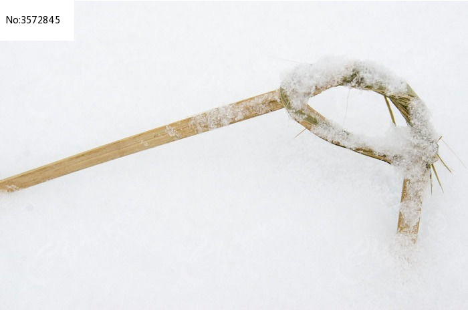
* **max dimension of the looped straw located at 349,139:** 4 inches
